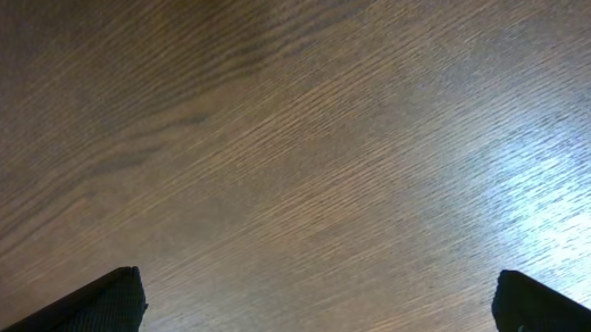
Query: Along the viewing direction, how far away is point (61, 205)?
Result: about 263 millimetres
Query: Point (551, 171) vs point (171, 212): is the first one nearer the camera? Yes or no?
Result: yes
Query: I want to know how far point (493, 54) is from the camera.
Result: about 187 millimetres
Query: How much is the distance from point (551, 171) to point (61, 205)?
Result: about 315 millimetres
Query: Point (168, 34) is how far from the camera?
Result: about 209 millimetres
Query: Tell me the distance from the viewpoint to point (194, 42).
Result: about 209 millimetres
